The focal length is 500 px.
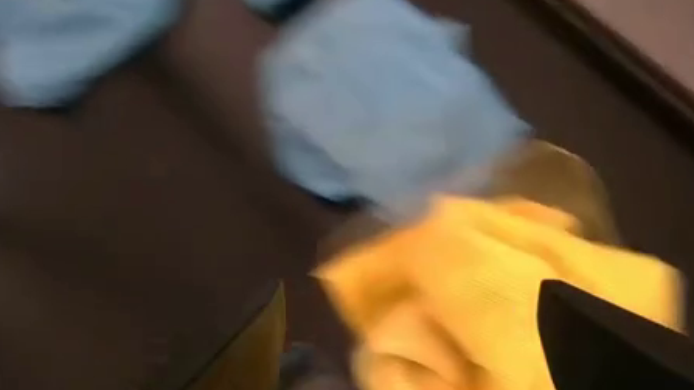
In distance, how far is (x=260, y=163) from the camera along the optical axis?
47.1 cm

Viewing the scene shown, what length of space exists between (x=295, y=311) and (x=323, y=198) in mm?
100

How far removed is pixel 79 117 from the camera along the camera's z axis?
549mm

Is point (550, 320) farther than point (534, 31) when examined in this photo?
No

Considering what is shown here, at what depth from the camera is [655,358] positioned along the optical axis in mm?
69

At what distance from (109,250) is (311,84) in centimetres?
24.3

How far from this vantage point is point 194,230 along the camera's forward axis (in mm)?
462

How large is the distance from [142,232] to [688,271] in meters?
0.45

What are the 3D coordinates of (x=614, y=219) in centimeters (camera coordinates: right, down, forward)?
(20.3, 1.9, 37.3)

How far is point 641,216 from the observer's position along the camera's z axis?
1.210 feet

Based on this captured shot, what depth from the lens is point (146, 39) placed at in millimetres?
566

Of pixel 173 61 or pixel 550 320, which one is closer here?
pixel 550 320

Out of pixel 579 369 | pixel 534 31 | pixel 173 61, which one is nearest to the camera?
pixel 579 369

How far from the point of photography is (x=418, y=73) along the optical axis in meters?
0.44

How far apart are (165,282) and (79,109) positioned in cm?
23.4

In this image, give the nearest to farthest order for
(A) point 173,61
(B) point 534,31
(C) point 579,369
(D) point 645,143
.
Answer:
(C) point 579,369
(D) point 645,143
(B) point 534,31
(A) point 173,61

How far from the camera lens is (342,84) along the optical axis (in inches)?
17.96

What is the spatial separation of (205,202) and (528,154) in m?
0.29

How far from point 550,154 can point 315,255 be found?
210mm

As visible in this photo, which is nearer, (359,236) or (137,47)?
(359,236)

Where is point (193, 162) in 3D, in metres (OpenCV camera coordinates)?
(-0.147, -0.031, 0.490)

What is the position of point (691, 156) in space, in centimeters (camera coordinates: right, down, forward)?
(26.6, -3.0, 37.7)

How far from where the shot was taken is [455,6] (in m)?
0.48
